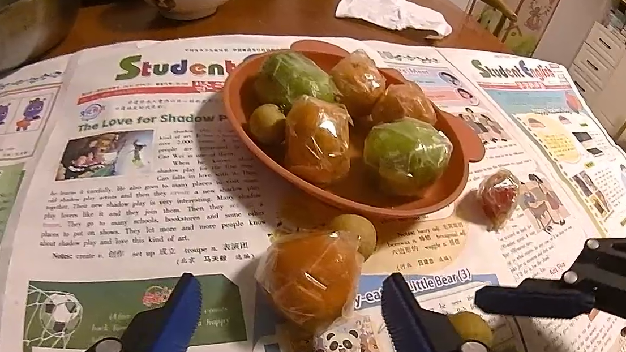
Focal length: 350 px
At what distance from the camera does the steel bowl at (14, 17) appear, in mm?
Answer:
About 183 mm.
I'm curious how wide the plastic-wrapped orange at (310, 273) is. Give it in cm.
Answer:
About 3.6 cm.
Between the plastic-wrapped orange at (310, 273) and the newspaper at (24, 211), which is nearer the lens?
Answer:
The plastic-wrapped orange.
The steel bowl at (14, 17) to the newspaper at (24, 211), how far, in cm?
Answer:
About 16.9 cm.
